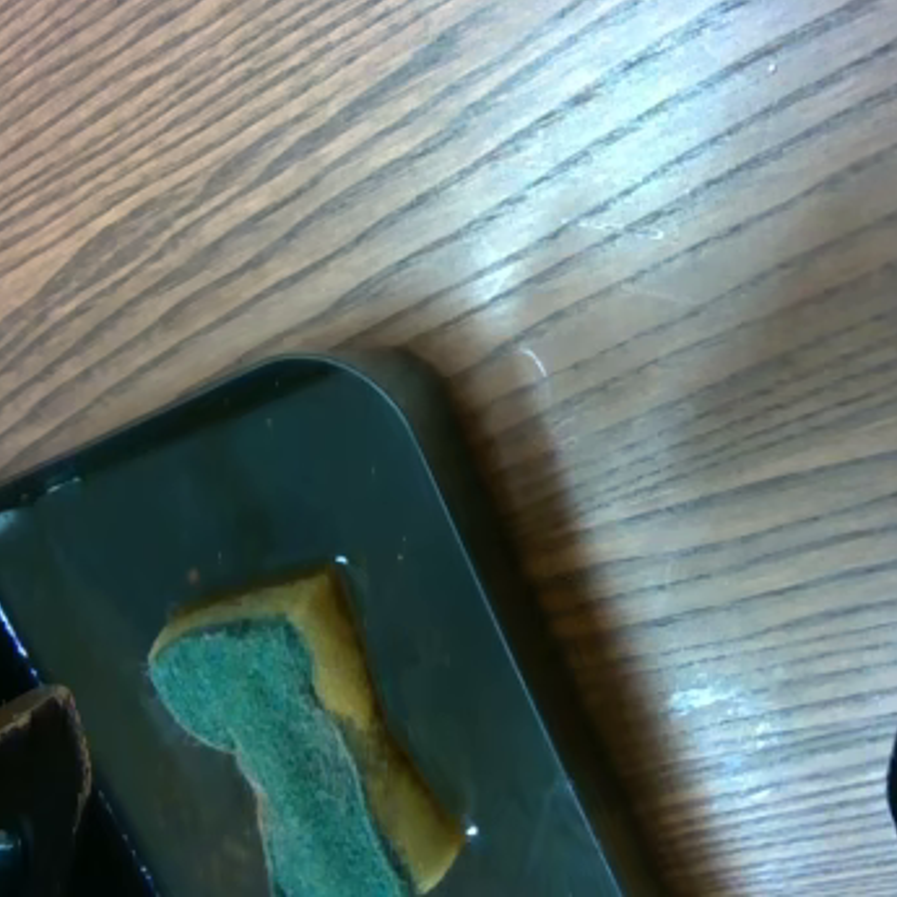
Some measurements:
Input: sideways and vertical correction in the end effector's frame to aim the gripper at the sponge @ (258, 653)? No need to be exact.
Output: 58 mm left and 70 mm down
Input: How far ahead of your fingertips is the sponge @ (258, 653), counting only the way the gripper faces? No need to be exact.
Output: 98 mm
